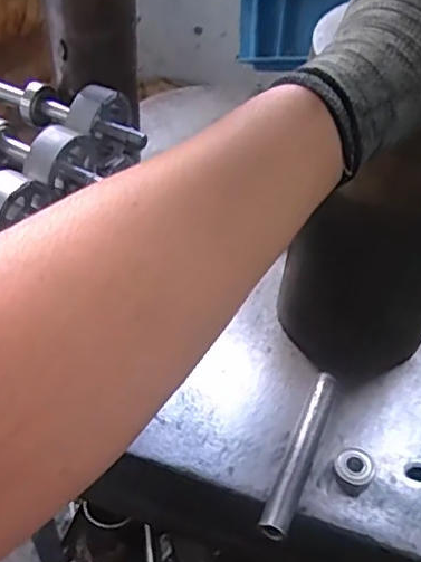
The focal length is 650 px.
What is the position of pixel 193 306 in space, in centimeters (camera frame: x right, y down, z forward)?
(-0.7, 1.0, 24.6)

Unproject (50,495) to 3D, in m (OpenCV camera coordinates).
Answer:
(-0.054, 0.073, 0.213)

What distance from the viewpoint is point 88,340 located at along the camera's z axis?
8.18 inches

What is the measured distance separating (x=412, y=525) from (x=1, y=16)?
0.964m

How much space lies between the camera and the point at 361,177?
1.341 feet

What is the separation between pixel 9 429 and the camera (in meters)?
0.189

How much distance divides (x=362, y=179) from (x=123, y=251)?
0.228 metres

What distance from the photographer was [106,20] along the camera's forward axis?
43.9 centimetres

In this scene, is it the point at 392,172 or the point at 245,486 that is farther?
the point at 245,486

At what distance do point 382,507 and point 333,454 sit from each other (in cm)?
5.1

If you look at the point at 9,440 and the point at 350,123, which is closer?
the point at 9,440

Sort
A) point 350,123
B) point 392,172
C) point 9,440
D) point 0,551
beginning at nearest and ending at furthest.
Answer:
point 9,440
point 0,551
point 350,123
point 392,172

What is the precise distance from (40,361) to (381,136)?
0.199 m

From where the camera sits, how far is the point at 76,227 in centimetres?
22.4

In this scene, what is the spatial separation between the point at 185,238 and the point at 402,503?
0.334 metres

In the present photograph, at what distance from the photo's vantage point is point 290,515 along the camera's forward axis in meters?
0.449

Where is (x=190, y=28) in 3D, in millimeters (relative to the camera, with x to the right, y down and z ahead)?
(-36, -424, 1118)

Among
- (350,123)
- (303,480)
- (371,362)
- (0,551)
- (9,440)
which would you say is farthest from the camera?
(371,362)

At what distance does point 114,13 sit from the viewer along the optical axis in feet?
1.439

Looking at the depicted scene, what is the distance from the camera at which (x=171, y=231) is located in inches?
9.46

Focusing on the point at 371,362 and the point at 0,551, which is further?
the point at 371,362

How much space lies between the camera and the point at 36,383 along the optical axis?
0.193m

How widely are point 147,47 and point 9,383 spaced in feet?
3.435
